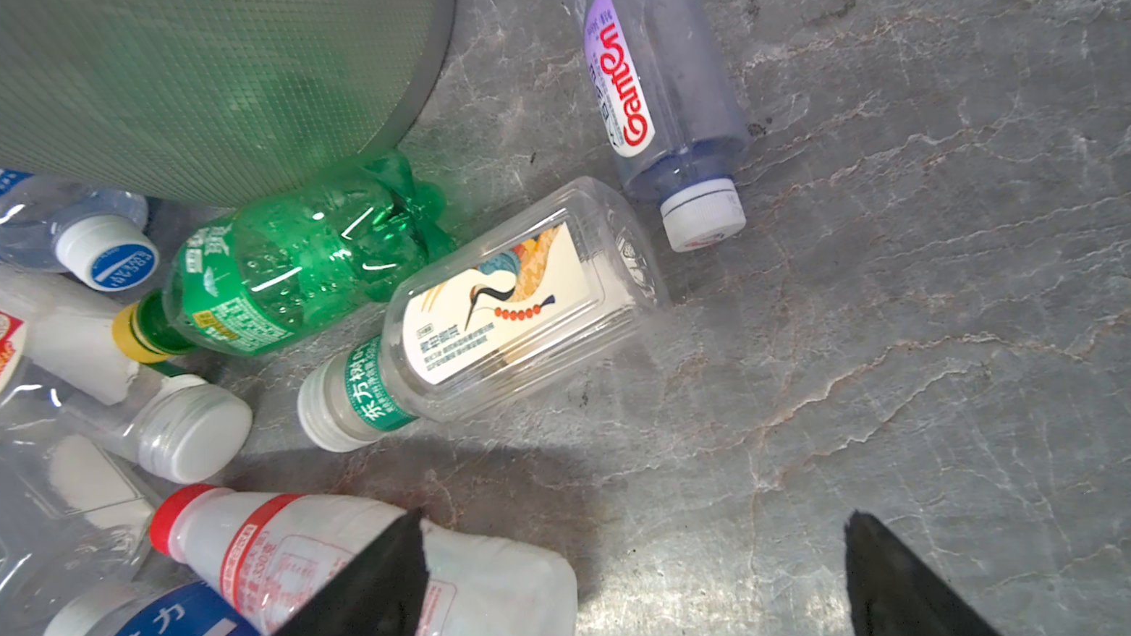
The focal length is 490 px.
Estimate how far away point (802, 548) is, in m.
0.205
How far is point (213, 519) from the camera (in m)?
0.219
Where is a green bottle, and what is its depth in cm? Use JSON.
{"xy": [319, 249], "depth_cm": 19.9}
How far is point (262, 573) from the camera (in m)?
0.192
